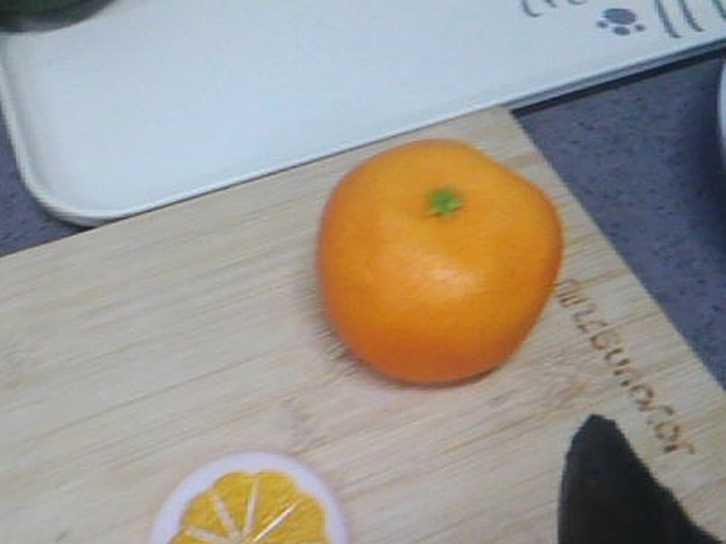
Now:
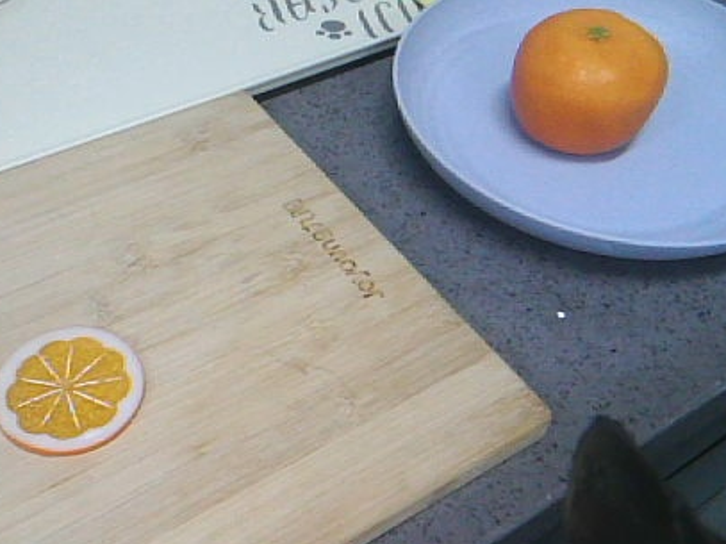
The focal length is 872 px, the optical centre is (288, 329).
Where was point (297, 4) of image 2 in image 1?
out of view
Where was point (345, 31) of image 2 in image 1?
[635, 24]
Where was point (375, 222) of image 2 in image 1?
[672, 319]
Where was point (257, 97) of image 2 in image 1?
[516, 112]
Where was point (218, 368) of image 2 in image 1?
[453, 542]
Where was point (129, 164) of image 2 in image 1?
hidden
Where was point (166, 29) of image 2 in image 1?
[400, 5]
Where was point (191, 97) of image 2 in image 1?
[428, 106]
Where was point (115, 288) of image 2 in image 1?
[317, 392]
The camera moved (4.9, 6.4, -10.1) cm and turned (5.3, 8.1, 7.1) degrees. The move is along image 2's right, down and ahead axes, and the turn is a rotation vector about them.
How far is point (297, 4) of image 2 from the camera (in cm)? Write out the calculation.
Same point in image 1: out of view, so can't triangulate
Estimated depth ≈ 53.9 cm
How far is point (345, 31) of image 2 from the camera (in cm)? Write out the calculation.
Same point in image 1: (635, 24)
Lens distortion: small
Without the rotation = (635, 24) rotated by (-5.3, -8.1, -7.1) degrees = (459, 92)
Parallax in x = 459 - 345 = 114 px
Pixels from centre = 459 - 288 = 171 px
Depth = (focal length · move right - pixels from centre · move ahead) / parallax = (872 · 4.9 - 171 · (-10.1)) / 114 = (4272.8 - (-1727.1)) / 114 = 5999.9 / 114 = 52.6 cm
